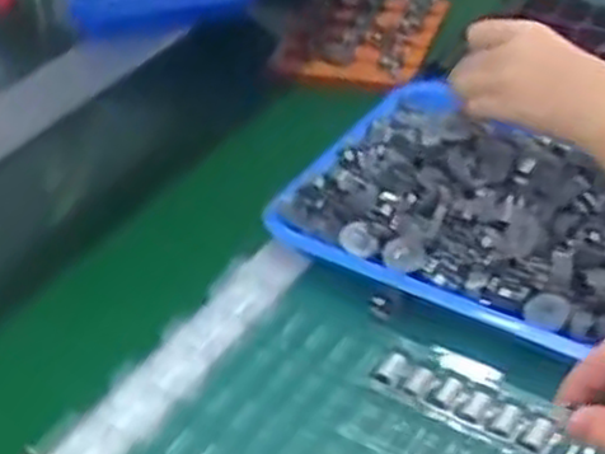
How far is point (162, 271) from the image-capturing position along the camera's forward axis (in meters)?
1.652

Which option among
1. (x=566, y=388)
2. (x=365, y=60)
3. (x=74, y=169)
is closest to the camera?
(x=566, y=388)

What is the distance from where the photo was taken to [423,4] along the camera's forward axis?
1101mm

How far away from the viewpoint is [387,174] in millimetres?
719

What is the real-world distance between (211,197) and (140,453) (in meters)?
0.934

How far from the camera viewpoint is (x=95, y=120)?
4.659 feet

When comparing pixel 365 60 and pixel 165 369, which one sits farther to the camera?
pixel 365 60

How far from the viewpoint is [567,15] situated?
3.282ft

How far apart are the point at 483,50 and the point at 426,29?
1.166 feet

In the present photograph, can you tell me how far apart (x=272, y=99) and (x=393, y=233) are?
1.934 feet

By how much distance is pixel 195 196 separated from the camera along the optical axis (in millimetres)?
1491

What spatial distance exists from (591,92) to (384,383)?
0.247 m

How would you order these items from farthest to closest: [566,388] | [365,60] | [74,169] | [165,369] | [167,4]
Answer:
1. [74,169]
2. [167,4]
3. [365,60]
4. [165,369]
5. [566,388]

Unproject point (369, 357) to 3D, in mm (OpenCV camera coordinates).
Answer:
(44, 88, 641)

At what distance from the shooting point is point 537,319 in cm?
65.0

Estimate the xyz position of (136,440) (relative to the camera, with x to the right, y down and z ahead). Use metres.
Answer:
(-0.104, 0.135, 0.582)

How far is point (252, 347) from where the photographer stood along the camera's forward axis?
2.160 feet

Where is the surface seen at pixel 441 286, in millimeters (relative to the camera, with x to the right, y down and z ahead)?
(95, 42, 669)

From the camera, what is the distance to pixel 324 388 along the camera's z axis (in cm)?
62.9

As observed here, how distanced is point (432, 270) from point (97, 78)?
752 millimetres

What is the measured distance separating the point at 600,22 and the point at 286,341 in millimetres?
522

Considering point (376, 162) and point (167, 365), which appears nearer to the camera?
point (167, 365)

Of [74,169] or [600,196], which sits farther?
[74,169]
